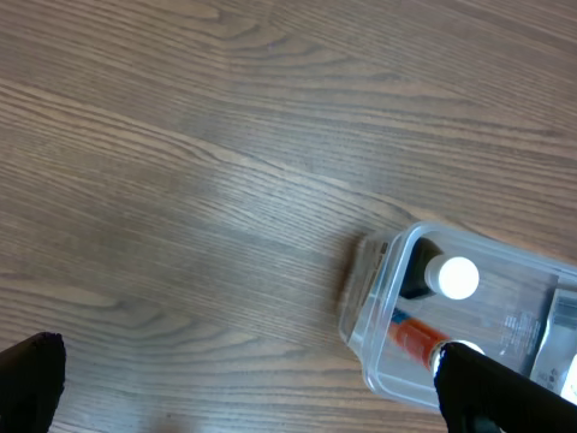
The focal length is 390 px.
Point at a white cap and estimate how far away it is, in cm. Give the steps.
Location: (452, 276)
Edge pixels: (451, 256), (451, 298)
Apparent size = 298 - 256 = 42 px
True size: about 2.9 cm
Depth = focal length * true size / apparent size = 390 * 2.9 / 42 = 26.9 cm
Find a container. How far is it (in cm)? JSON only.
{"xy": [497, 319], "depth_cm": 39.4}
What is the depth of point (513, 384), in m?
0.071
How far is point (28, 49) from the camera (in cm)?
34.4
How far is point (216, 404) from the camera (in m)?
0.364
